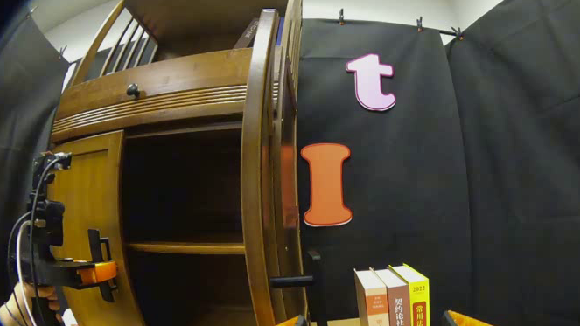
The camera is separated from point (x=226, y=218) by 82.6 cm.
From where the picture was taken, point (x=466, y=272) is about 79.9 cm away.
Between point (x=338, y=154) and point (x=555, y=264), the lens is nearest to point (x=555, y=264).
